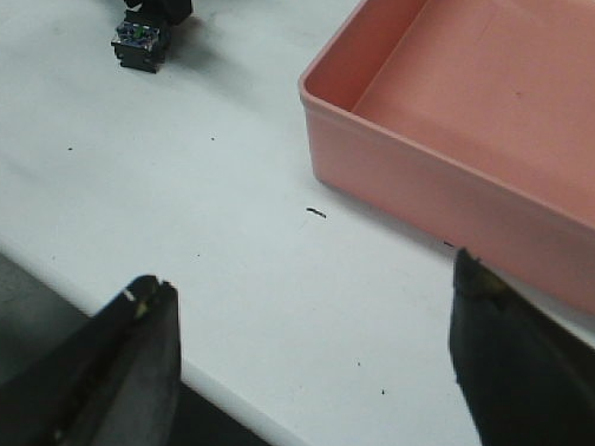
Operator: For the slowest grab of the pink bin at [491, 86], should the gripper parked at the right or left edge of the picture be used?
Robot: Left.
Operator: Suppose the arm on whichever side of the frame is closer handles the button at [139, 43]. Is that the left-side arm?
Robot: Yes.
